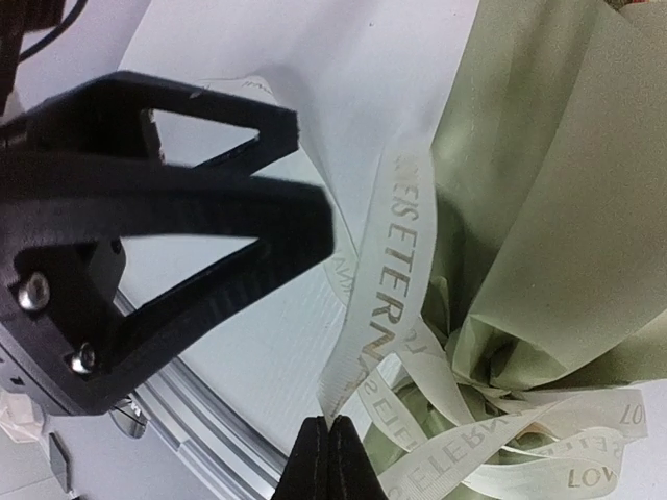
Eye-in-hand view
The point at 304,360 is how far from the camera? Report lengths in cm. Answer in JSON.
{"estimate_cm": 25.4}
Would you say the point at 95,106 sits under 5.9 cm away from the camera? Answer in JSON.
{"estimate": false}
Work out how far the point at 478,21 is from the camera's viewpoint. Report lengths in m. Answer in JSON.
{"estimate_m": 0.157}
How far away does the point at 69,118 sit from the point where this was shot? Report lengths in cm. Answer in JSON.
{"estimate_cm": 8.6}
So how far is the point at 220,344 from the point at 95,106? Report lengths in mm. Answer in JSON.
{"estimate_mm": 229}
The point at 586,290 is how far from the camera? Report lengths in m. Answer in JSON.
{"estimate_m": 0.078}
